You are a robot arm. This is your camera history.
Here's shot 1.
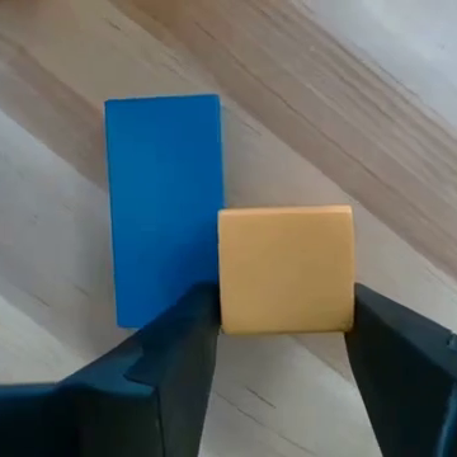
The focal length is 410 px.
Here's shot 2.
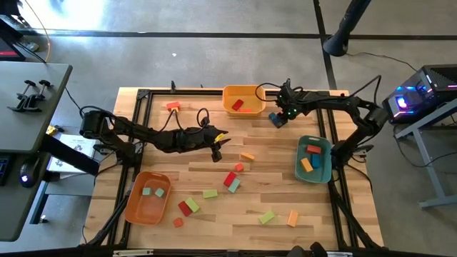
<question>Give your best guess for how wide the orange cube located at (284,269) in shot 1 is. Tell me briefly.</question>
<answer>Somewhere near 3.0 cm.</answer>
